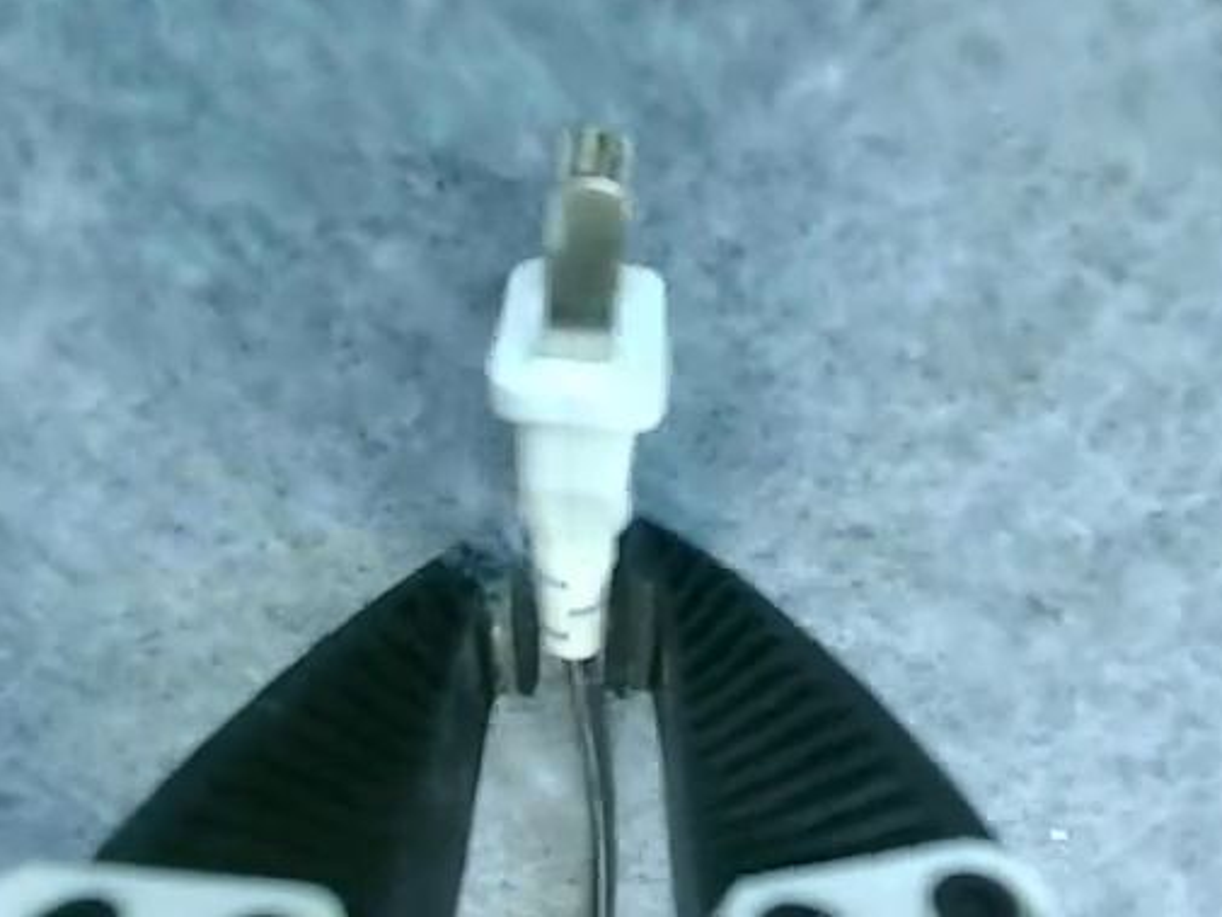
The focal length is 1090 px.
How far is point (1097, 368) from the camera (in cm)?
10.3
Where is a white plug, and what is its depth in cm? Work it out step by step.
Location: (591, 390)
Edges: (488, 372), (661, 415)
Size in the image = √((661 - 488)² + (415 - 372)²) = 178 px
True size ≈ 1.4 cm
Depth = focal length × true size / size in the image = 1090 × 1.4 / 178 = 8.6 cm
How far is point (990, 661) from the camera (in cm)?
12.1
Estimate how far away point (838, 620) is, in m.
0.120
